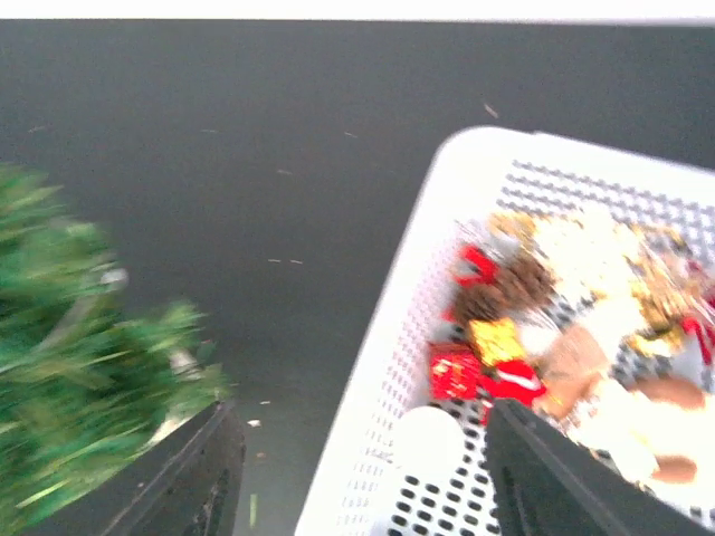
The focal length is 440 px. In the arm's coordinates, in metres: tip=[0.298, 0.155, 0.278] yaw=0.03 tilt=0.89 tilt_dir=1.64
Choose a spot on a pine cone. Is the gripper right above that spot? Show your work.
Pine cone: pixel (480, 302)
Spot straight below the gripper: (381, 454)
Error right in the picture ≈ 0.078 m
Error up in the picture ≈ 0.108 m
Picture right, in the arm's axes = (cos(yaw), sin(yaw)) = (cos(0.03), sin(0.03)) = (1.000, 0.030)
Picture up, in the arm's axes = (-sin(yaw), cos(yaw)) = (-0.030, 1.000)
Move = error right · picture right + error up · picture up = 0.078 · (1.000, 0.030) + 0.108 · (-0.030, 1.000) = (0.075, 0.110) m
New position = tip + move = (0.298, 0.155) + (0.075, 0.110) = (0.373, 0.265) m
Distance to move = √(0.075² + 0.110²) = 0.133 m
Lined up (within 0.02 m)? 0.133 ≥ 0.02, so no
